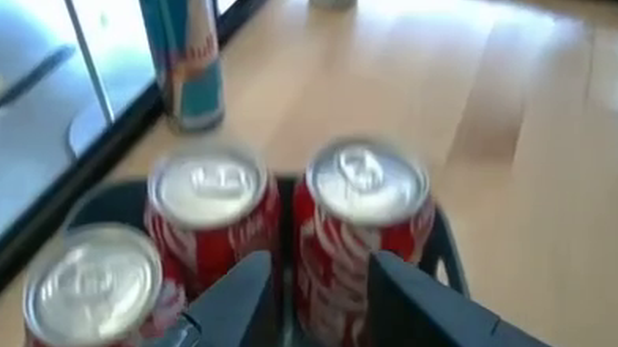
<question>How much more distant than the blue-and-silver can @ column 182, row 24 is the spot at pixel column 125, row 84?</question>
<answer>144.9 cm.</answer>
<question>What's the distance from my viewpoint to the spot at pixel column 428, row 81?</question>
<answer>48.7 cm.</answer>
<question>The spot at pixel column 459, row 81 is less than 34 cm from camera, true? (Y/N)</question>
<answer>N.</answer>
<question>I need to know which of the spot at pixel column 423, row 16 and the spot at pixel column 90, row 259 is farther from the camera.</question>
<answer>The spot at pixel column 423, row 16.</answer>
